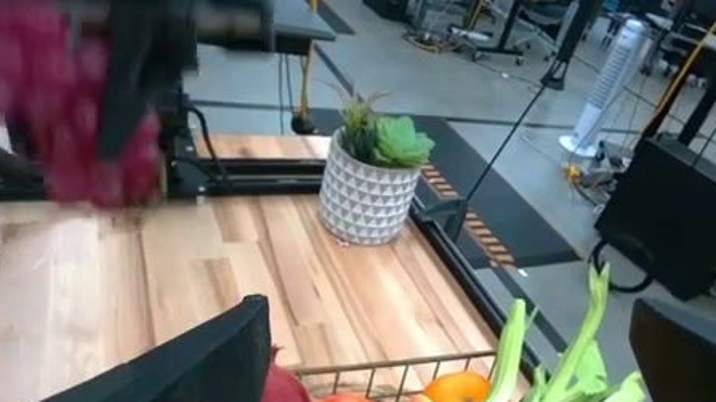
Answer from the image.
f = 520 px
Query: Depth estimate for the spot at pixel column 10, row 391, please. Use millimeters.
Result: 460
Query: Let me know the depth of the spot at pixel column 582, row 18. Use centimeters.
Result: 460.9
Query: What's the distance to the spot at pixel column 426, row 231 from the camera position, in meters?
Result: 0.790
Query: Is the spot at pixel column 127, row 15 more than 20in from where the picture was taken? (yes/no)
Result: no
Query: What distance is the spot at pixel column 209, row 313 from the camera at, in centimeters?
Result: 57.8
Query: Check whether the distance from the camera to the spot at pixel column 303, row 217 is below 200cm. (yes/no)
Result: yes
